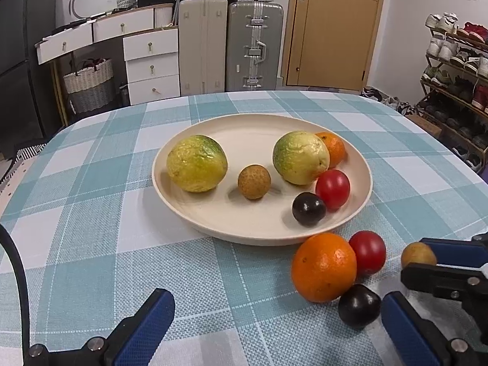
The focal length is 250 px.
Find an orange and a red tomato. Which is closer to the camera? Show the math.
Orange: pixel (323, 266), depth ≈ 15.3 cm
Red tomato: pixel (332, 185), depth ≈ 22.1 cm
Depths: 15.3 < 22.1
Answer: orange
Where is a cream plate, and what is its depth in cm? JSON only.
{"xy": [220, 213], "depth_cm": 22.3}
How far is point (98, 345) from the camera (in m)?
0.07
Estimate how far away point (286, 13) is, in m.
1.66
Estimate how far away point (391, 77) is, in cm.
209.7
